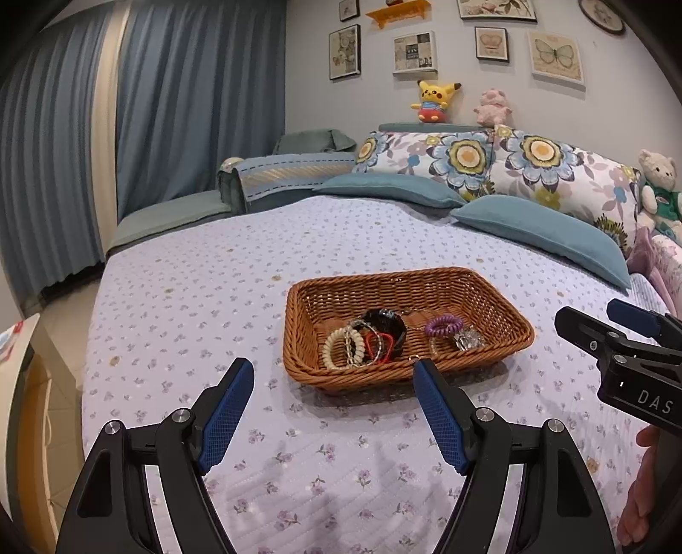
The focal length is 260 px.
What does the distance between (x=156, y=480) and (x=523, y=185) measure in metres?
1.149

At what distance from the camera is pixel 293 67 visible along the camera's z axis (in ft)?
5.641

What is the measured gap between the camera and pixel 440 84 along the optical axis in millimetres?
1020

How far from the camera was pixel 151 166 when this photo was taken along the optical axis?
1503mm

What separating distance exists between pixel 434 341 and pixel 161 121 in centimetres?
230.1

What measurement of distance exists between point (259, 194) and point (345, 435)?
106.1cm

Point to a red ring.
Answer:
[379, 345]

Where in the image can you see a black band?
(385, 321)

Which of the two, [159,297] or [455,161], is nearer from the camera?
[159,297]

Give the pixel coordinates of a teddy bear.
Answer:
(658, 187)

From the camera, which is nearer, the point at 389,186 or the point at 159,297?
the point at 159,297

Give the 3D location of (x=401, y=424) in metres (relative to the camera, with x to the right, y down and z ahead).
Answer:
(0.065, 0.131, 0.232)

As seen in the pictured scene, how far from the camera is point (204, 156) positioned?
1.790m

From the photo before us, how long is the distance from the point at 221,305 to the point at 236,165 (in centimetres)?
89.4

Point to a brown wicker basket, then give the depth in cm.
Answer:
(503,318), 29.8 cm

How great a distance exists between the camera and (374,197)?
100.5 centimetres

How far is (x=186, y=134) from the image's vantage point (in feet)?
5.269

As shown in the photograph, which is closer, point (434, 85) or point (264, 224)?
point (264, 224)

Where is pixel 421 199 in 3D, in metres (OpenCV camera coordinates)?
(0.283, -0.304, 0.800)

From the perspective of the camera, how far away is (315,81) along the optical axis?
1628mm

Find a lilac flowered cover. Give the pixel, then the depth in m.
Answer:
(212, 298), 0.434 m

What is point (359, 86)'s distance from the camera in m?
1.391

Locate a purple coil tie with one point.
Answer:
(443, 324)
